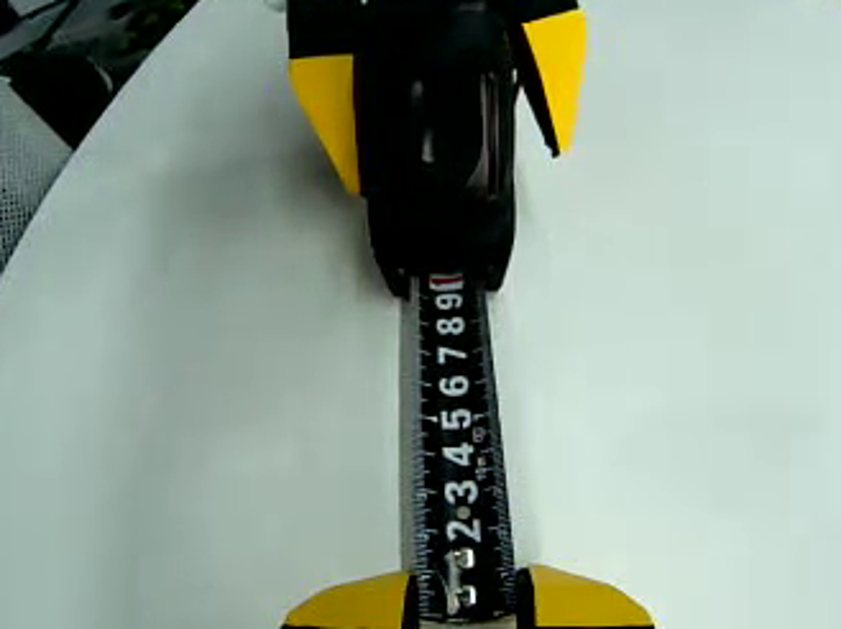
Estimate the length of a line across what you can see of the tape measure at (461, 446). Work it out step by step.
True span ≈ 2.3 cm
Opposite edges: (411, 448), (501, 446)
Span in the image = sqrt((501 - 411)^2 + (448 - 446)^2) = 90 px
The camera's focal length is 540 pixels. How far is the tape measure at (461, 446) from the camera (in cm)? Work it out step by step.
Depth = focal length * true span / span in the image = 540 * 2.3 / 90 = 13.8 cm
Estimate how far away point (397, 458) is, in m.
0.147
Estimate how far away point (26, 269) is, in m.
0.194
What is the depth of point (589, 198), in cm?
20.7
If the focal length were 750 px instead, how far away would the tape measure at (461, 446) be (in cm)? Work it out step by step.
Depth = focal length * true span / span in the image = 750 * 2.3 / 90 = 19.2 cm
